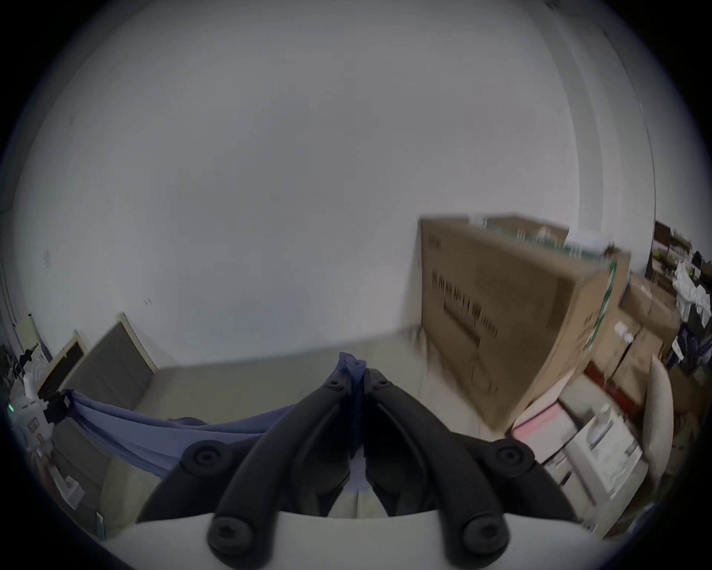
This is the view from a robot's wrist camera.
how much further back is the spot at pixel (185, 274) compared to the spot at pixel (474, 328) 13.9cm
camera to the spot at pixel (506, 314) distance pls 38.6cm
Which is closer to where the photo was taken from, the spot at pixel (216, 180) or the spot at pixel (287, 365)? the spot at pixel (216, 180)
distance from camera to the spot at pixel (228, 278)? 70.6cm
